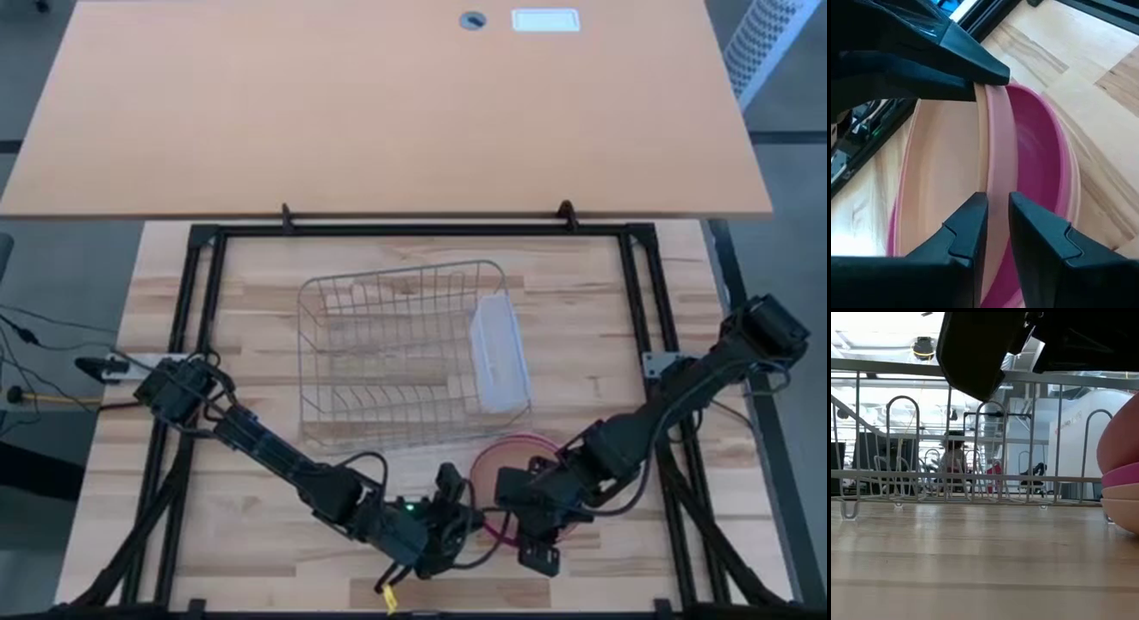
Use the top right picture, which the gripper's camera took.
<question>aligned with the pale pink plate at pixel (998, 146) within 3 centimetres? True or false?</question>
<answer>True</answer>
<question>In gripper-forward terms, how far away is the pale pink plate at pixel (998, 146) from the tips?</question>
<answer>1.6 centimetres from the fingertips.</answer>
